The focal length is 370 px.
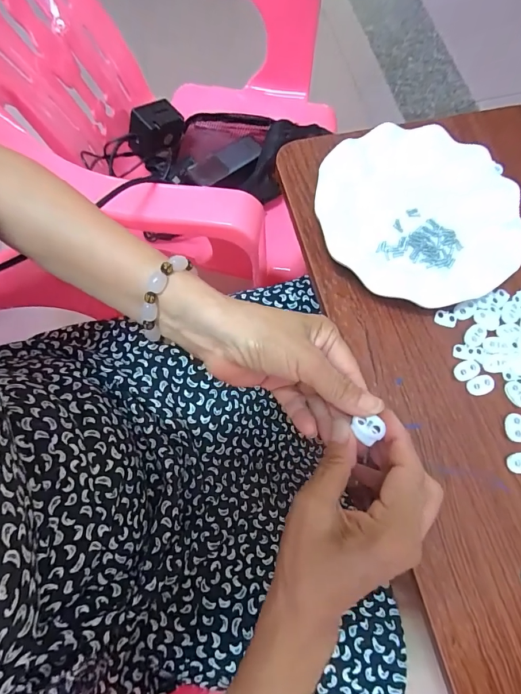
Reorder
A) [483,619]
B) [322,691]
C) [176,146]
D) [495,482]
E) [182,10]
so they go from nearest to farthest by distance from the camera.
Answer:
[483,619], [495,482], [322,691], [176,146], [182,10]

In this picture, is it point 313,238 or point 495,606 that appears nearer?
point 495,606

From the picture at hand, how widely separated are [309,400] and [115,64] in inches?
24.97

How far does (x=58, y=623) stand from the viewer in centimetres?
27.7

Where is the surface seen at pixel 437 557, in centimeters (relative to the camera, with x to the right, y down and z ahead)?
(13.3, 15.9, 26.4)

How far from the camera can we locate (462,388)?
1.000 feet

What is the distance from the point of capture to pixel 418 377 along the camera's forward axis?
308mm

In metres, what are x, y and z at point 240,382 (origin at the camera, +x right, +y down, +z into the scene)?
(-0.015, 0.027, 0.270)

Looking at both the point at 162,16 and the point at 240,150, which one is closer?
the point at 240,150

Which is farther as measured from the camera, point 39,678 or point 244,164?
point 244,164

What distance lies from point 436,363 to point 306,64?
2.335 ft

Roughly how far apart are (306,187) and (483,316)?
204 millimetres

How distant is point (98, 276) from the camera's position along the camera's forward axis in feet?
0.85

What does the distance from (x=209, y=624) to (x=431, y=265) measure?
0.40 metres

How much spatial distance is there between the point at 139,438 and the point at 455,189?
0.41 meters

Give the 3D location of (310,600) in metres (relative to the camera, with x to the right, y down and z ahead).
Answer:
(0.029, 0.147, 0.205)

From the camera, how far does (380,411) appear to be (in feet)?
0.78

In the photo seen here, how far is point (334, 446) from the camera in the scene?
0.784 ft

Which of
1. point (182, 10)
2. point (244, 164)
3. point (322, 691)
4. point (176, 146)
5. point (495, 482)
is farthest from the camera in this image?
point (182, 10)

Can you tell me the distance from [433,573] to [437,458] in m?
0.08

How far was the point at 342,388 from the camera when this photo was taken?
237mm

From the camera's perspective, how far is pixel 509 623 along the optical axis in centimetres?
24.8

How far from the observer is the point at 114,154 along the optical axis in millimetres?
585
